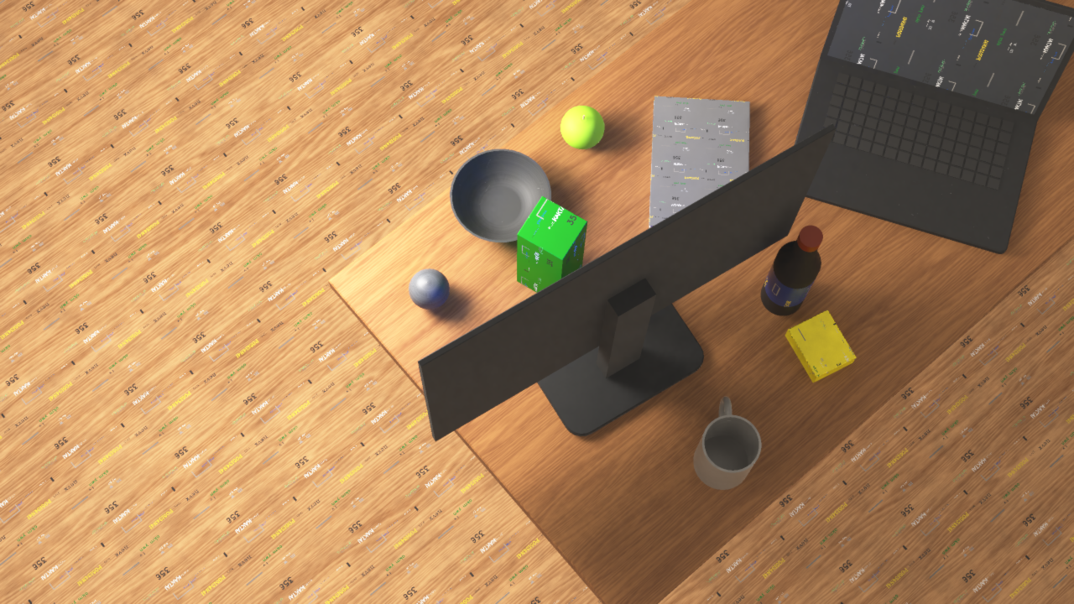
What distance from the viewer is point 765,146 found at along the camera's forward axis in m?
2.301

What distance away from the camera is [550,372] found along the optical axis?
6.848ft

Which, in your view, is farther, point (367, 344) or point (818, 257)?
point (367, 344)

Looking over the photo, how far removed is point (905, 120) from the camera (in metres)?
2.304

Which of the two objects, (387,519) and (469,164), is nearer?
(469,164)

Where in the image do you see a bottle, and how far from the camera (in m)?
(793,273), 2.074 m

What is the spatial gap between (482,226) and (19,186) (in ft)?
4.317

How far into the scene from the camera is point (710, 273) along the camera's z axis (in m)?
2.104

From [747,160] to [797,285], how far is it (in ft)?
0.852

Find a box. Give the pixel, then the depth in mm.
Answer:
(820, 346), 2175 mm

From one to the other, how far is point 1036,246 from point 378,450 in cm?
129.6

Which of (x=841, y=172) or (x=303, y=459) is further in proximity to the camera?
(x=303, y=459)

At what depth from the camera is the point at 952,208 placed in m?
2.261

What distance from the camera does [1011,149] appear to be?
229.2 cm

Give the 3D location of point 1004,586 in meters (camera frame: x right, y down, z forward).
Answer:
(0.862, 0.525, 2.921)

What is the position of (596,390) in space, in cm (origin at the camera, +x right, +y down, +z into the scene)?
(8.1, 12.1, 216.8)

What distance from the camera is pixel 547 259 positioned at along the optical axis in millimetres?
2075

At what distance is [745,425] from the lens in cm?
207.5

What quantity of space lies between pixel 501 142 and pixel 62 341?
37.03 inches
